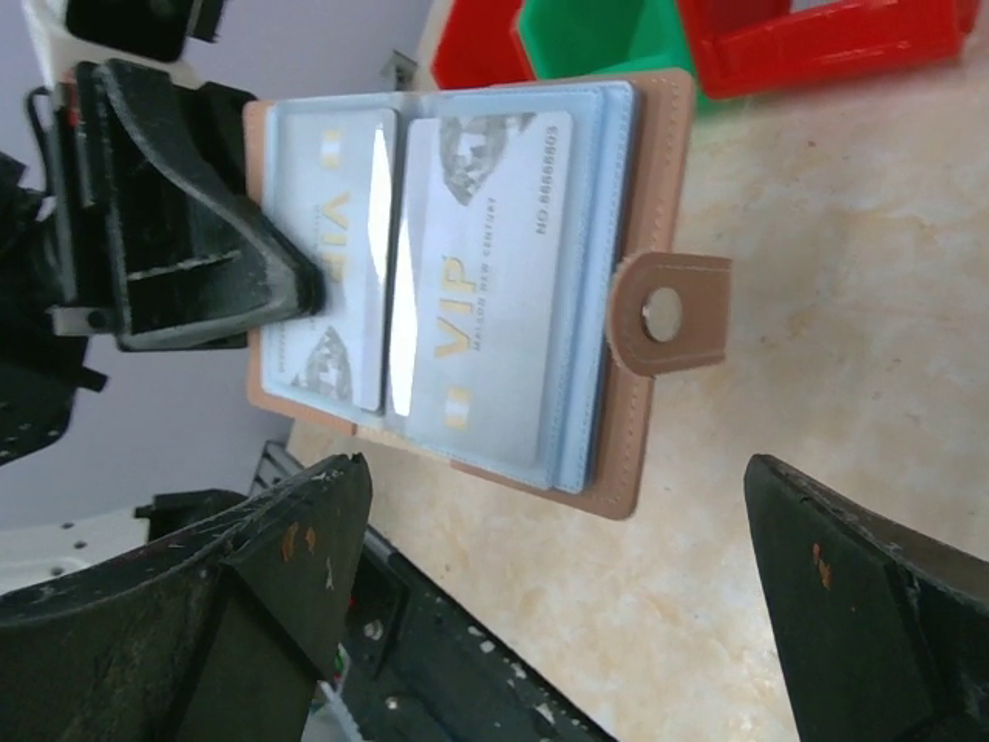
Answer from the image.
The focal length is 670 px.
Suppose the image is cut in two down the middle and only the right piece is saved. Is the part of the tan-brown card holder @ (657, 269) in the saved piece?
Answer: yes
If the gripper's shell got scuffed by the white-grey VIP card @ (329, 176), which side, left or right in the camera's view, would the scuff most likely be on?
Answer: left
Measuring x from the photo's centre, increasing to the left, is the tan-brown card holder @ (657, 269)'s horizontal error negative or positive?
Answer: negative
